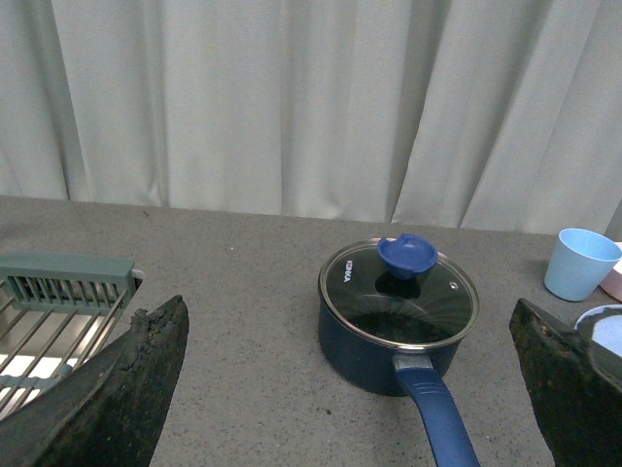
Please tell me the depth of the surface at [403, 197] as seen from the camera. I need it in centimeters.
Approximately 66.6 centimeters.
Next, the distance between the surface at [142, 128] and the surface at [95, 352]. I need it in centimeters.
Approximately 35.7 centimeters.
How far apart are the surface at [521, 277] and the surface at [403, 197] in real space, point to point (centimeters)?
Approximately 22.4 centimeters.
Check: the surface at [271, 50] nearer than 130 centimeters to camera? True or false?
True.
please estimate depth for the surface at [142, 128]
I need it in centimeters.
Approximately 64.0 centimeters.
What is the distance between the camera and the surface at [521, 277] (centimeters)?
Approximately 60.0 centimeters.
Distance from camera to the surface at [95, 352] minus distance to the surface at [367, 345]: what is it (centimeters)?
Approximately 14.9 centimeters.
Distance of the surface at [189, 272] relative to the surface at [271, 50] (centimeters)?
Approximately 34.1 centimeters.
